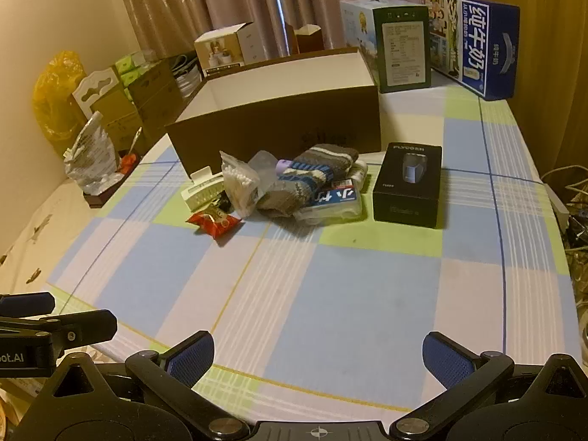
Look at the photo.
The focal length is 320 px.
the tissue pack located at (x=334, y=204) distance from the black boxed shaver located at (x=409, y=184) (inches): 3.7
depth at the black boxed shaver located at (x=409, y=184) (inches): 14.4
the black boxed shaver located at (x=409, y=184) - width (inches): 3.1
nearer the camera, the tissue pack located at (x=334, y=204) or the open brown box located at (x=277, y=120): tissue pack
